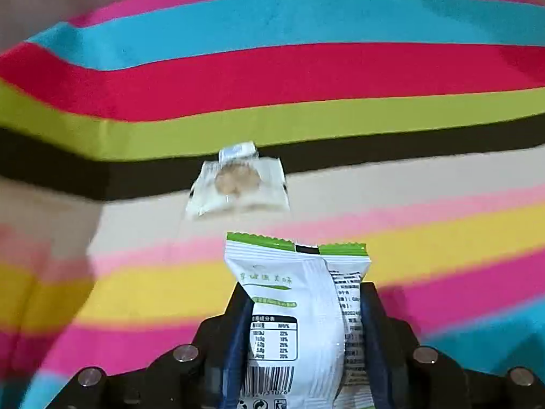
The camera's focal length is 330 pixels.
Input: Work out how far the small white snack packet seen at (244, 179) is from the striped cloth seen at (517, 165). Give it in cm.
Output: 27.4 centimetres
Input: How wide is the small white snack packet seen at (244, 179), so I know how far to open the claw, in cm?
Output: 8.1 centimetres
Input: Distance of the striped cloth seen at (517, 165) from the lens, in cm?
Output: 29.3 centimetres
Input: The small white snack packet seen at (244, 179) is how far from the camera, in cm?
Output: 28.6 centimetres
